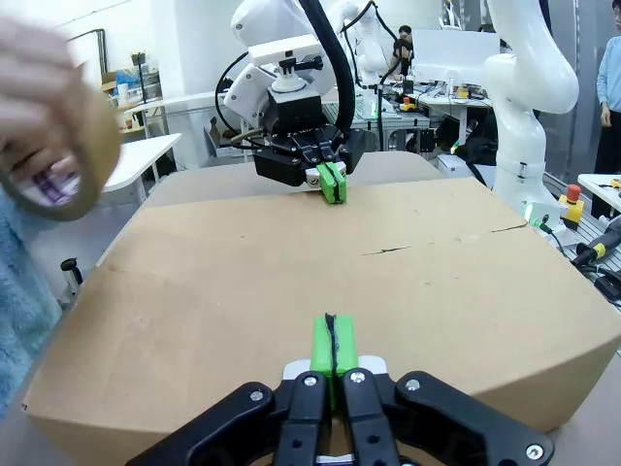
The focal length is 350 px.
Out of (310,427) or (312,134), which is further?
(312,134)

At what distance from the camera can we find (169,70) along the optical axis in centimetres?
328.4

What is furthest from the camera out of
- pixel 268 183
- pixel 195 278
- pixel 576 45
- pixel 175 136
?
pixel 576 45

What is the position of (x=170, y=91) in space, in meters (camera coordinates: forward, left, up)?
(3.418, 1.518, 1.598)

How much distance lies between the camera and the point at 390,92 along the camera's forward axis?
2.620 m

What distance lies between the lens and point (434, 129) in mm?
2142

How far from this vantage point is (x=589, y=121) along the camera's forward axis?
8.153ft

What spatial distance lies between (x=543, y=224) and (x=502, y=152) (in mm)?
180

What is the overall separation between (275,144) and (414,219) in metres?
0.174

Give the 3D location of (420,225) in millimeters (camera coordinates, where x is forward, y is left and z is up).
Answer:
(272, -90, 10)

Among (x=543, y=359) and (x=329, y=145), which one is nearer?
(x=543, y=359)

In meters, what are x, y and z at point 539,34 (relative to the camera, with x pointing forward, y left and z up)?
(0.439, -0.401, 0.352)

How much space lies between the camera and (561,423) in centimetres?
18.7

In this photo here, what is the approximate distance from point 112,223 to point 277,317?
9.777ft

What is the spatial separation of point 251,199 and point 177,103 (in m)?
3.226

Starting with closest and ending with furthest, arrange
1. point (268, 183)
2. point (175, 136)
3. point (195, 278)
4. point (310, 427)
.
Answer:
point (310, 427) → point (195, 278) → point (268, 183) → point (175, 136)

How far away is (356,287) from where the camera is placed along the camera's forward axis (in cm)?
21.0

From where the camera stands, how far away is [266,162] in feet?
1.148

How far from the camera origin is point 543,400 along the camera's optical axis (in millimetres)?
155

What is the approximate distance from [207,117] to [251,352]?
169.27 inches

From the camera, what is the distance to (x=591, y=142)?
254.3 centimetres

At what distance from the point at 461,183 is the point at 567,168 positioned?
379.1 centimetres

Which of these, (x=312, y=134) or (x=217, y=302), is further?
(x=312, y=134)
